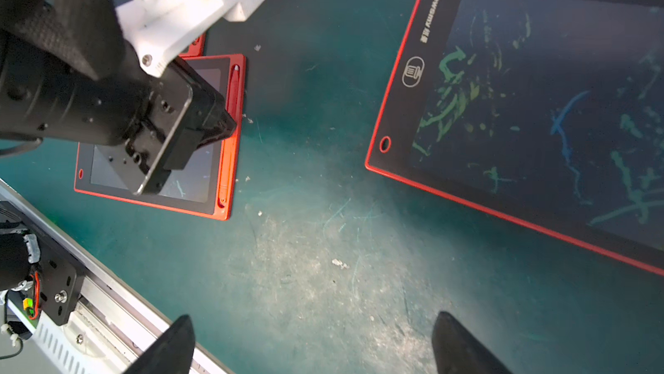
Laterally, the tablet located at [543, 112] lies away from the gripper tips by 6 inches to the right.
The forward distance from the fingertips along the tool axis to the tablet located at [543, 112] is 4 inches.
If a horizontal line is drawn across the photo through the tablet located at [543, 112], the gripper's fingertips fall below it.
